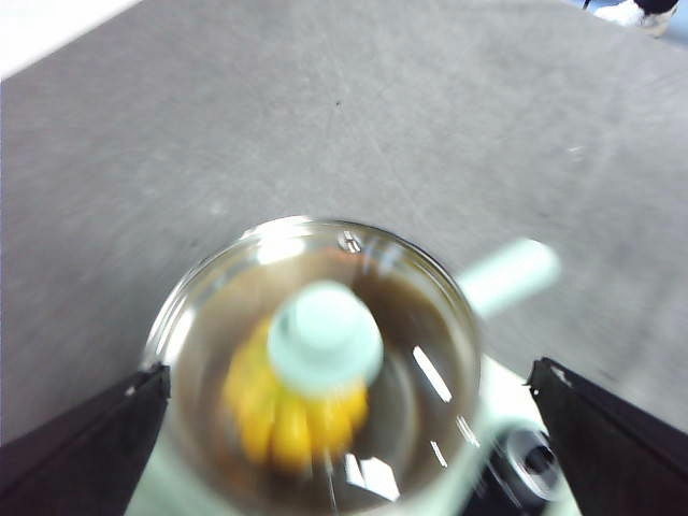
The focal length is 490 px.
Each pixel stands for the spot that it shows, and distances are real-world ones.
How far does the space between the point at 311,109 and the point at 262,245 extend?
12.25 inches

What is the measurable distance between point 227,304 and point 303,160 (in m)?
0.274

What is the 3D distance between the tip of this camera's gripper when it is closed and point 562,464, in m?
0.050

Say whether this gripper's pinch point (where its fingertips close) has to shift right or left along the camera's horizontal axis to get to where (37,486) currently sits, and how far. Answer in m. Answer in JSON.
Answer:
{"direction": "left", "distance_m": 0.052}

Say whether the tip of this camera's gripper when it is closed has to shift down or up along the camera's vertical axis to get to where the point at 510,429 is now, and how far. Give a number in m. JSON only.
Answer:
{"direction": "down", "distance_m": 0.075}

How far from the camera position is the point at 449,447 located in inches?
8.50

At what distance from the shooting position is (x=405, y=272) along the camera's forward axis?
25.5 cm

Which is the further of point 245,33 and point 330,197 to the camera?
point 245,33

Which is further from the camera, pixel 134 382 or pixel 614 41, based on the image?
pixel 614 41

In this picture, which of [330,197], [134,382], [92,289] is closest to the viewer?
[134,382]

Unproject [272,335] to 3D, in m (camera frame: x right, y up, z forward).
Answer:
(-0.034, -0.033, 0.210)

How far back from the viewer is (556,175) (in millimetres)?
501

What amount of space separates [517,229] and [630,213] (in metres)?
0.121

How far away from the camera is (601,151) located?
0.526 metres

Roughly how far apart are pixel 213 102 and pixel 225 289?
337mm

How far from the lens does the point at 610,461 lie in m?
0.090

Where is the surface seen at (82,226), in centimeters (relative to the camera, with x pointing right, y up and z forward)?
(-23.0, 2.7, 41.8)

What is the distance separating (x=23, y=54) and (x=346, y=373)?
529mm

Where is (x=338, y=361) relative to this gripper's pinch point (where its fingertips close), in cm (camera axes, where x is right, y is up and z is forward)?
(-0.7, -1.2, 7.2)

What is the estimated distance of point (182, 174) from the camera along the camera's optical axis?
17.99 inches

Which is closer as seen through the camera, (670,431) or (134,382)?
(670,431)

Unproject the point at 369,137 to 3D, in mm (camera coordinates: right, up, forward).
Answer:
(18, 127, 508)

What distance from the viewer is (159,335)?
0.223 m

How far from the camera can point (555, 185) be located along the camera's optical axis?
49.5 centimetres

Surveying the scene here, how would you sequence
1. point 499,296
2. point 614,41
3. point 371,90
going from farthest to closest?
point 614,41 → point 371,90 → point 499,296

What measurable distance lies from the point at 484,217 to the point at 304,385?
0.316 m

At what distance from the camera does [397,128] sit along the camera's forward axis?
518 mm
